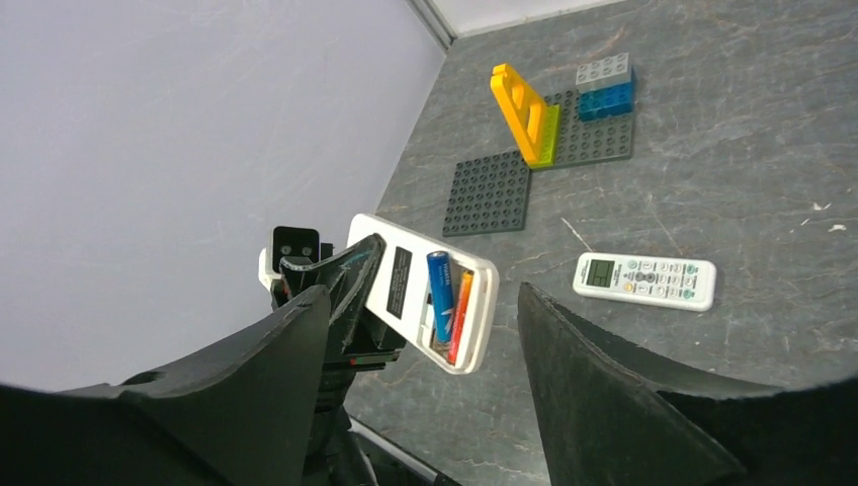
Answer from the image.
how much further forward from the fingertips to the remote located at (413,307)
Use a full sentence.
Looking down the gripper's axis, the fingertips are behind the remote located at (413,307) by 34 millimeters.
